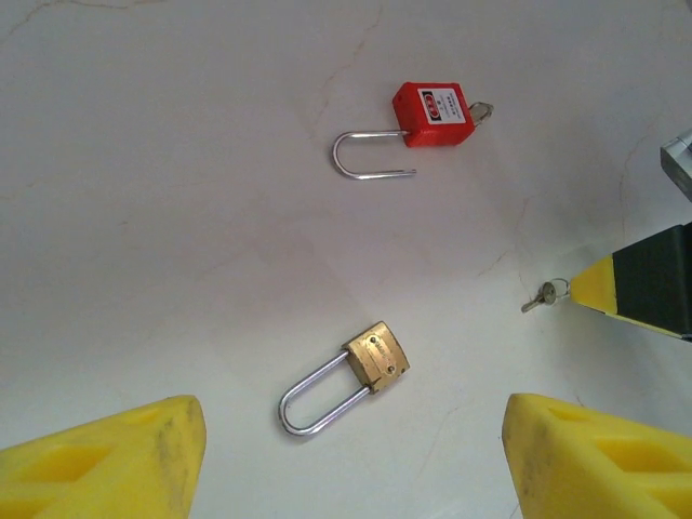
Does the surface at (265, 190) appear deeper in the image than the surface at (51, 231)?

Yes

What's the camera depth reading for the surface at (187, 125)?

About 232 mm

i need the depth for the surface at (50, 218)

About 193 mm

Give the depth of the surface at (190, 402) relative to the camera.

About 88 mm

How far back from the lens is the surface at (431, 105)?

About 280 mm

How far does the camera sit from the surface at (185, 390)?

About 193 mm

